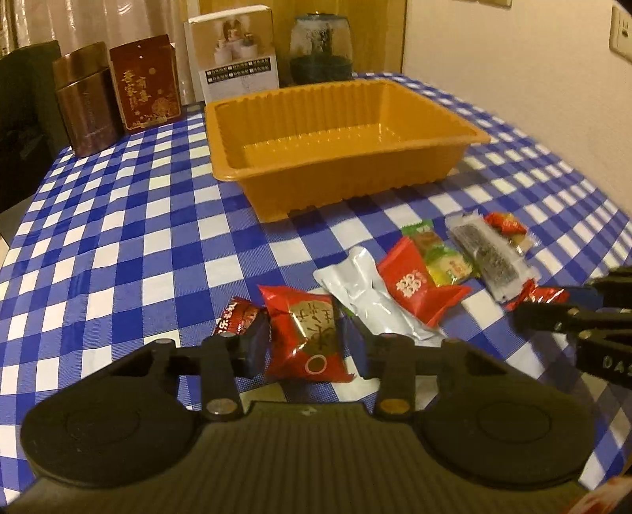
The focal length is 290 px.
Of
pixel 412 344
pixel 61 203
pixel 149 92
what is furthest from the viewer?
pixel 149 92

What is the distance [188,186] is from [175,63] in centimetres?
27.2

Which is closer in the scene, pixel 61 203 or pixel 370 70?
pixel 61 203

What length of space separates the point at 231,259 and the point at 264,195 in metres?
0.057

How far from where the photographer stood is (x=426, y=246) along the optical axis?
0.215m

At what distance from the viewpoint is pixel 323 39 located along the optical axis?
44.2 cm

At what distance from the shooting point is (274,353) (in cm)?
14.9

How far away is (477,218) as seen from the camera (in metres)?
0.226

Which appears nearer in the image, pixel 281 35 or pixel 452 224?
pixel 452 224

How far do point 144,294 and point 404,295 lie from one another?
0.188m

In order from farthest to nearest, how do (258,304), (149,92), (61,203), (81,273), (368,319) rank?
(149,92) → (61,203) → (81,273) → (258,304) → (368,319)

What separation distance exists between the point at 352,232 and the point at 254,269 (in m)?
0.088

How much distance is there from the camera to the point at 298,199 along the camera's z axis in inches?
9.88

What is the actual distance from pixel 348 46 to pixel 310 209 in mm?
426

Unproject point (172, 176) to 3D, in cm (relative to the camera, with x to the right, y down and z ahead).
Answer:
(-16.3, -8.8, 32.2)

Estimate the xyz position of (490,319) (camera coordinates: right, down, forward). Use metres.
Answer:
(0.131, 0.050, 0.179)

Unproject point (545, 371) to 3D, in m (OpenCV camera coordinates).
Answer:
(0.166, 0.085, 0.143)

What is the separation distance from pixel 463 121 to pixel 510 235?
147 millimetres

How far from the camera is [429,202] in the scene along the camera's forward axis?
27.4cm

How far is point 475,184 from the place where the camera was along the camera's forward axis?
300 mm

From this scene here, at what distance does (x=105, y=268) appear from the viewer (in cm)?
21.9

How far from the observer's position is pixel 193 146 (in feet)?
1.236
